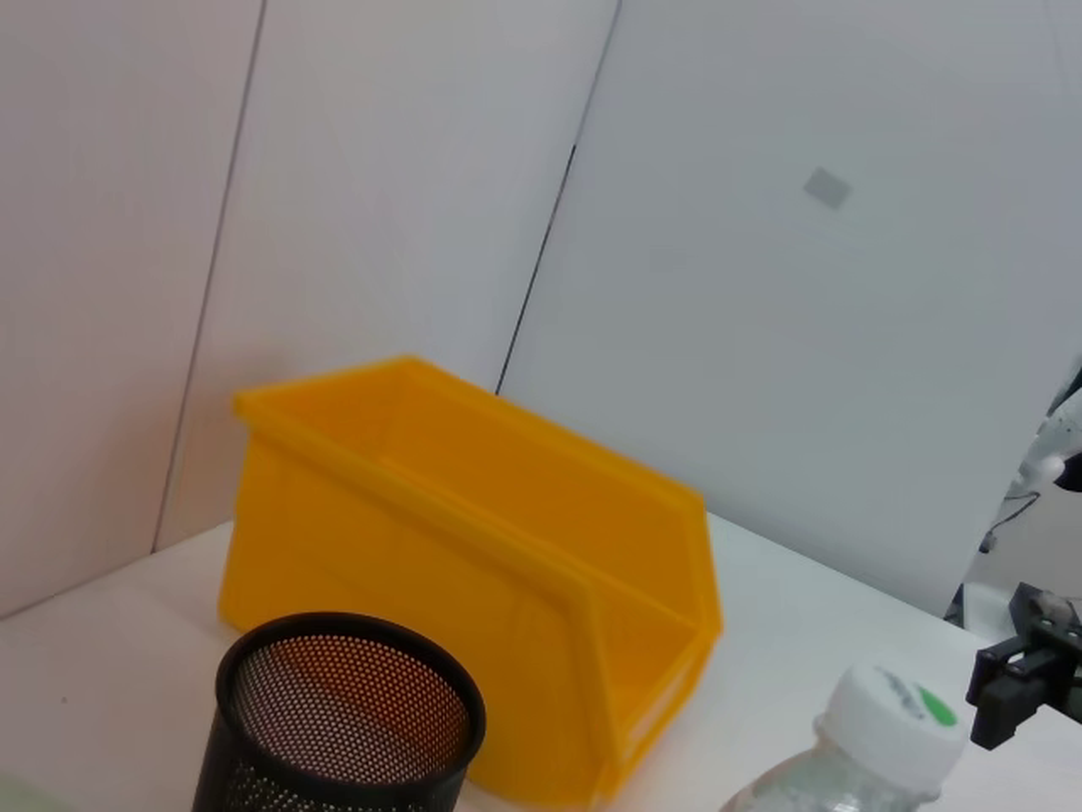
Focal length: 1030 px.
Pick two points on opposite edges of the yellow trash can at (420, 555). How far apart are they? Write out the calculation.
True size ≈ 23.7 cm
Endpoints: (246, 468), (690, 690)
Size in the image = √((690 − 246)² + (690 − 468)²) = 496 px
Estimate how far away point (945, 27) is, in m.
0.714
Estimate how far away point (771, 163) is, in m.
0.780
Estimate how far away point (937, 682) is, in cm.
67.2
